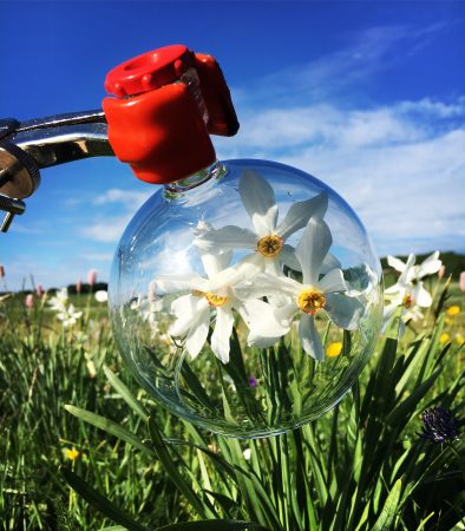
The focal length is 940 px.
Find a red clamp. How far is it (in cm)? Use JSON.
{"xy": [168, 112], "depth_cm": 35.7}
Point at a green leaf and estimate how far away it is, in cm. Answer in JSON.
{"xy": [176, 472], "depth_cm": 39.4}
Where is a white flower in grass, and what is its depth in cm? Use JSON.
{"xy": [309, 293], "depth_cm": 35.1}
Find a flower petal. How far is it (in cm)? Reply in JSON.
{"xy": [313, 249], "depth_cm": 35.2}
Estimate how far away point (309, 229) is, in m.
0.35
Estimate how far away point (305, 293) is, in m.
0.35
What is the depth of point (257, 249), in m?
0.35
